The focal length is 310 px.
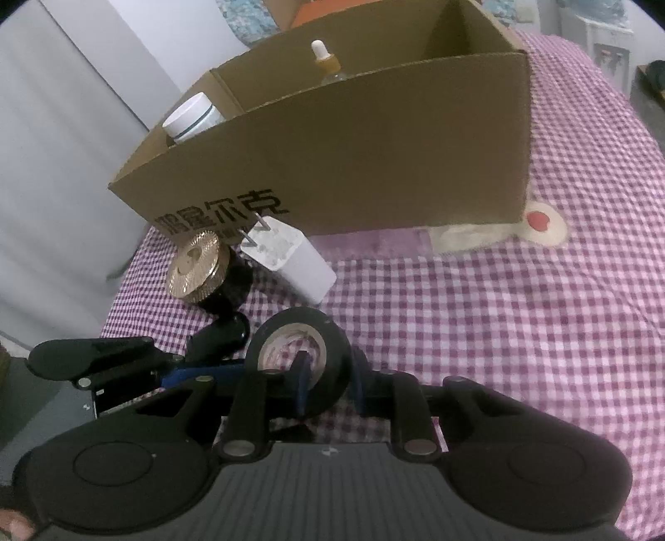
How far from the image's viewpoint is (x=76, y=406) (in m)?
0.099

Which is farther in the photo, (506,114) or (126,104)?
(126,104)

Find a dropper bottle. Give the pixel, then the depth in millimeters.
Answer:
(326,58), 216 millimeters

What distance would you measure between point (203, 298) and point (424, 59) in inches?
12.13

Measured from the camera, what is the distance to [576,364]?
0.114 metres

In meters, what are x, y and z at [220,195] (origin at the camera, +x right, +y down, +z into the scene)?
(-0.077, -0.062, 0.203)

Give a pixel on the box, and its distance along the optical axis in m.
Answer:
(374,158), 0.150 m

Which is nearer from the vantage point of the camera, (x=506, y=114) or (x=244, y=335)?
(x=506, y=114)

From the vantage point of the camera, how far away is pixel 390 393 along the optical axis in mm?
89

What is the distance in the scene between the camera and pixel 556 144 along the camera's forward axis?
17.8 centimetres

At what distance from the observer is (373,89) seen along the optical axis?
4.45 inches

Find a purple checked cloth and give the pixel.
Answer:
(499, 325)

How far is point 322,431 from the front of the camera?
0.500 ft

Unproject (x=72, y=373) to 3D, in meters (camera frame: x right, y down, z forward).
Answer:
(-0.133, 0.046, 0.114)

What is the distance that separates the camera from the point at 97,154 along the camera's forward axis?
84.7 centimetres

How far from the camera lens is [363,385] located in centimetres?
9.8

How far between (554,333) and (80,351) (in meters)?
0.258

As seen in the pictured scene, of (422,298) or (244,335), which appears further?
(244,335)

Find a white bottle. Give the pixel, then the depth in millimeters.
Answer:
[189,119], 228 millimeters

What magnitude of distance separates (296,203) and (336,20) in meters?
0.220

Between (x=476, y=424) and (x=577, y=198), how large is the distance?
0.598 feet
